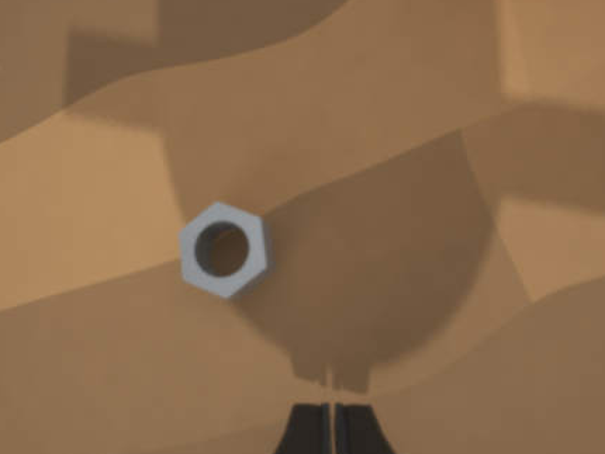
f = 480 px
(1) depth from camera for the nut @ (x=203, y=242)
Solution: approximately 114 mm
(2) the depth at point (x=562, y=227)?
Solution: approximately 107 mm
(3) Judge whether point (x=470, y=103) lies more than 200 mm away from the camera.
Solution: no
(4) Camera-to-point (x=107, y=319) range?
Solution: approximately 120 mm
